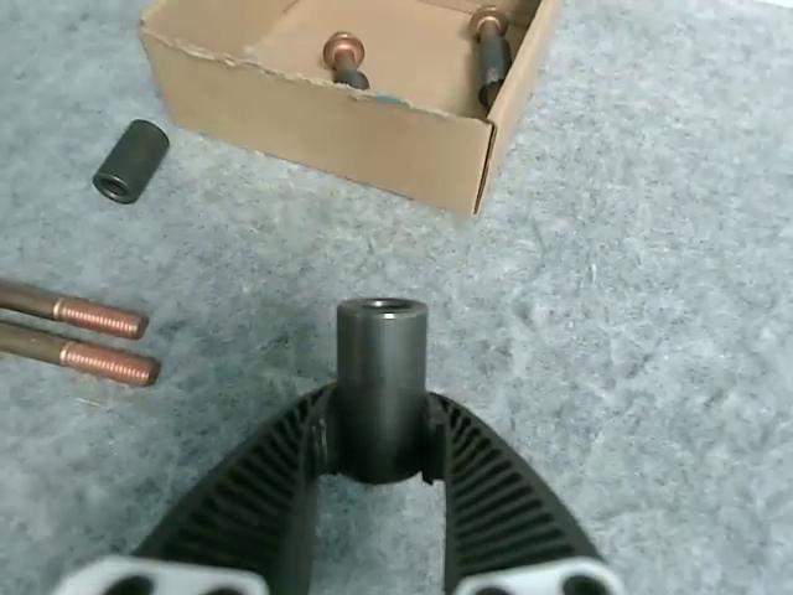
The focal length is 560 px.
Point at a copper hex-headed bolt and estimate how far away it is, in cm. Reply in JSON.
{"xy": [342, 52], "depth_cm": 27.5}
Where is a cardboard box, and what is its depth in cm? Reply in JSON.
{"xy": [240, 73], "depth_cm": 21.9}
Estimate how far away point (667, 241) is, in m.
0.236
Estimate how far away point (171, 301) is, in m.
0.209
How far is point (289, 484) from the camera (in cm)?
9.2
